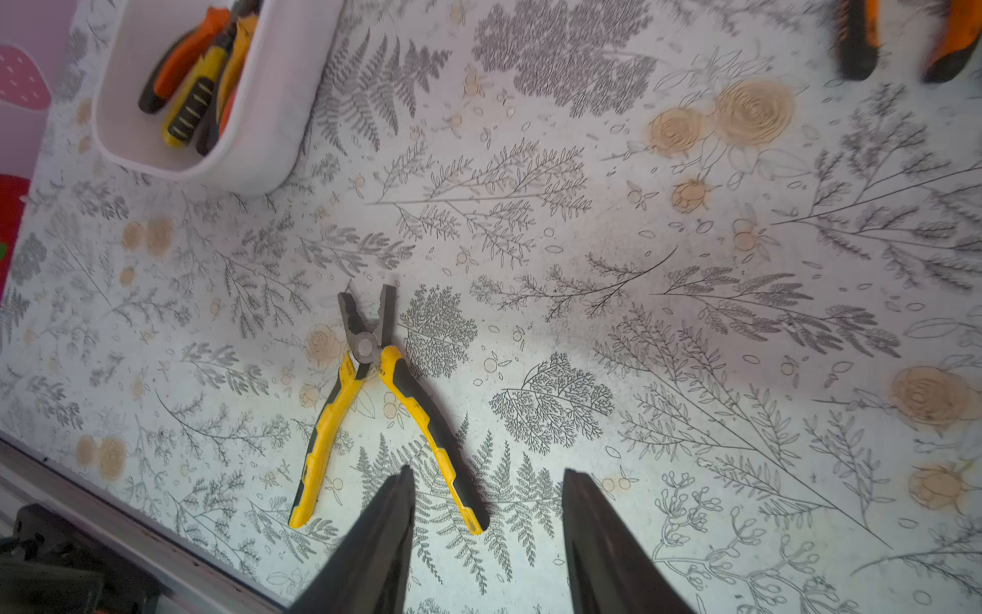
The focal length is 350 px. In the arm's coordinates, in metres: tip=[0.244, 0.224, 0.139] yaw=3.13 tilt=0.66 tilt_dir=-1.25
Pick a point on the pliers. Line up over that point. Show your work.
Pliers: at (370, 344)
Where the gripper would land: (533, 420)
Error right in the picture ≈ -0.112 m
Error up in the picture ≈ 0.044 m
Picture right, in the arm's axes = (cos(yaw), sin(yaw)) = (cos(3.13), sin(3.13)) = (-1.000, 0.012)
Picture up, in the arm's axes = (-sin(yaw), cos(yaw)) = (-0.012, -1.000)
Move = error right × picture right + error up × picture up = -0.112 × (-1.000, 0.012) + 0.044 × (-0.012, -1.000) = (0.111, -0.045) m
Goal = tip + move = (0.244, 0.224) + (0.111, -0.045) = (0.355, 0.179) m
Length of the move = √(0.111² + (-0.045)²) = 0.120 m
Lined up before moving (within 0.02 m)? 0.120 ≥ 0.02, so no
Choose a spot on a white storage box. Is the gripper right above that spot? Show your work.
White storage box: at (247, 165)
Where the gripper would land: (533, 420)
Error right in the picture ≈ -0.202 m
Error up in the picture ≈ 0.163 m
Picture right, in the arm's axes = (cos(yaw), sin(yaw)) = (cos(3.13), sin(3.13)) = (-1.000, 0.012)
Picture up, in the arm's axes = (-sin(yaw), cos(yaw)) = (-0.012, -1.000)
Move = error right × picture right + error up × picture up = -0.202 × (-1.000, 0.012) + 0.163 × (-0.012, -1.000) = (0.200, -0.165) m
Goal = tip + move = (0.244, 0.224) + (0.200, -0.165) = (0.444, 0.059) m
Length of the move = √(0.200² + (-0.165)²) = 0.259 m
Lined up (within 0.02 m)? 0.259 ≥ 0.02, so no
